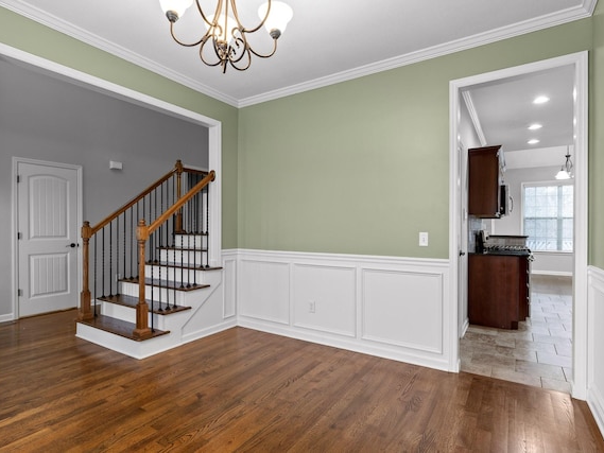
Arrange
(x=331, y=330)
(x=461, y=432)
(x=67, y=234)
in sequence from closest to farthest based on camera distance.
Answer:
1. (x=461, y=432)
2. (x=331, y=330)
3. (x=67, y=234)

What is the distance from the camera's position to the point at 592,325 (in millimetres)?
2377

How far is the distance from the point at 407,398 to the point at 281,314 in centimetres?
173

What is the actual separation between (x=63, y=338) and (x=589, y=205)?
4738 mm

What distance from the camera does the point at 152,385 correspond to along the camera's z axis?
8.73 ft

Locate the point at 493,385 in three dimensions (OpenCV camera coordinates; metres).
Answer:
(1.43, 1.20, 2.76)

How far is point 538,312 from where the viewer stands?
522cm

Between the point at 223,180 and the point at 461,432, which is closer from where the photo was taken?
the point at 461,432

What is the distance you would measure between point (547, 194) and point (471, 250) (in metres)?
6.09

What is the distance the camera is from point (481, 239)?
515 cm

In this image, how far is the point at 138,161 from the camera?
584 cm

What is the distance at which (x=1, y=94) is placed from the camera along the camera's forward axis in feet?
14.1

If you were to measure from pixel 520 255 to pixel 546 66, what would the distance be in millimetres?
2315

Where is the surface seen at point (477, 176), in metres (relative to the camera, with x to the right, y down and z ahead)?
(2.15, -0.61, 4.51)

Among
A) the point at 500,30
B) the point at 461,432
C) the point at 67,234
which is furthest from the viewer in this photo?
the point at 67,234

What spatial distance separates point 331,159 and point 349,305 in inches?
57.2

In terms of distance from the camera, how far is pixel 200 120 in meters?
3.83

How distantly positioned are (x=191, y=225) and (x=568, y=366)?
15.1ft

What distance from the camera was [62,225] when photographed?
16.1ft

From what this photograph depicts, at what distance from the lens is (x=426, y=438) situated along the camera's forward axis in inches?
81.4

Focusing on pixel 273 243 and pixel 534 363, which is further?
pixel 273 243

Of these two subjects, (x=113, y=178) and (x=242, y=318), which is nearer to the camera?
(x=242, y=318)

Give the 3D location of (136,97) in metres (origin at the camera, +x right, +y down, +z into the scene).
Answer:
(-1.47, -1.15, 3.19)
